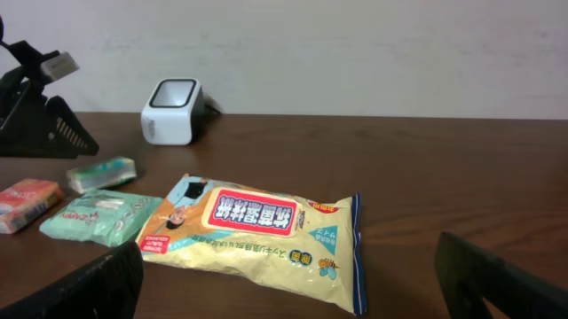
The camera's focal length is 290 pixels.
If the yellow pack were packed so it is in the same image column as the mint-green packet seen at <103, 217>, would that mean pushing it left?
yes
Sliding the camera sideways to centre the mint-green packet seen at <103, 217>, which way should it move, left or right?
left
